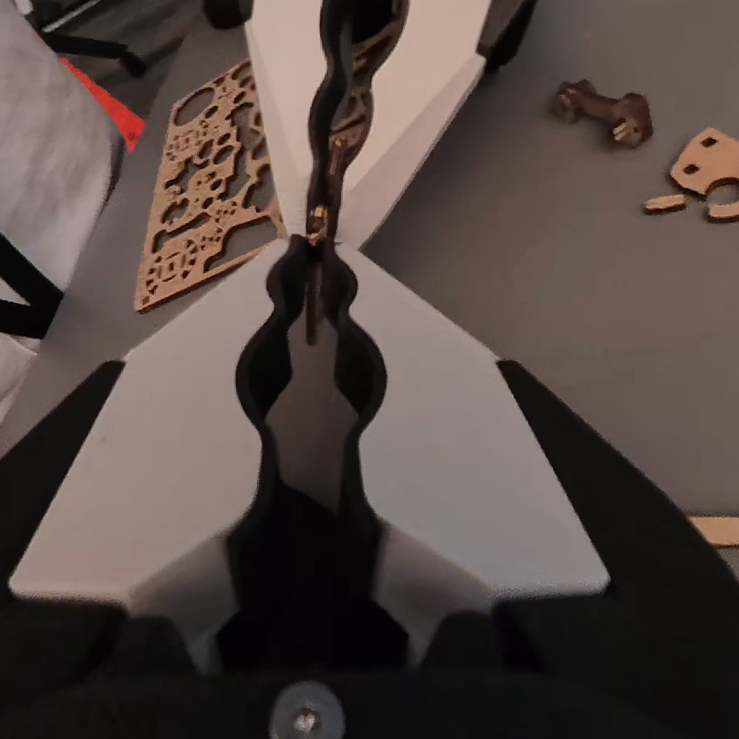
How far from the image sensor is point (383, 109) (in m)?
0.144

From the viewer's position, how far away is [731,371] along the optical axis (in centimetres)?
14.9

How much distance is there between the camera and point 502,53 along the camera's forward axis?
0.209 meters

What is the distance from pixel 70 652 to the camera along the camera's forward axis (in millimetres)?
60

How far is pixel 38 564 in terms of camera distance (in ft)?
0.219

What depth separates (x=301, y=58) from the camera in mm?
144

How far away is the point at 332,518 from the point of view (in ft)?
0.567

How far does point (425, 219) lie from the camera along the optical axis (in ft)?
0.706

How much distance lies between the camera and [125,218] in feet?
1.050
